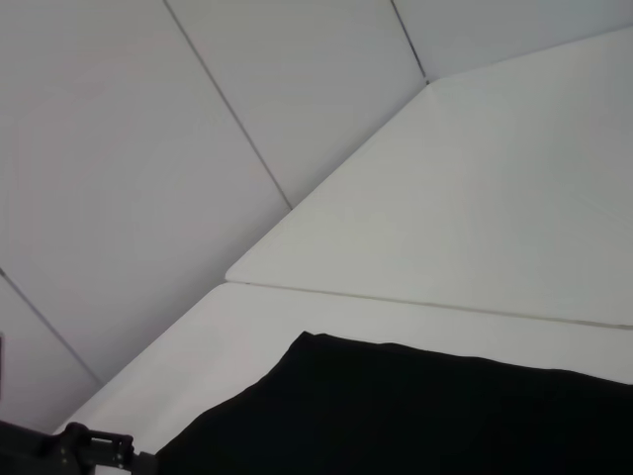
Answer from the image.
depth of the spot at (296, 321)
Roughly 657 millimetres from the viewpoint.
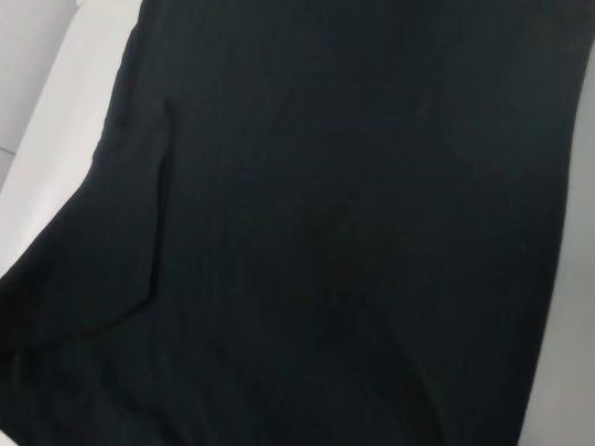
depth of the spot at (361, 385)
Roughly 296 millimetres from the viewpoint.
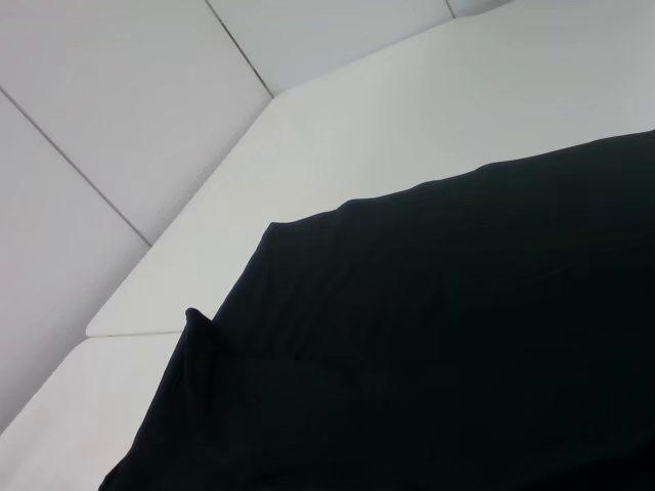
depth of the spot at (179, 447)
Roughly 522 millimetres from the viewpoint.
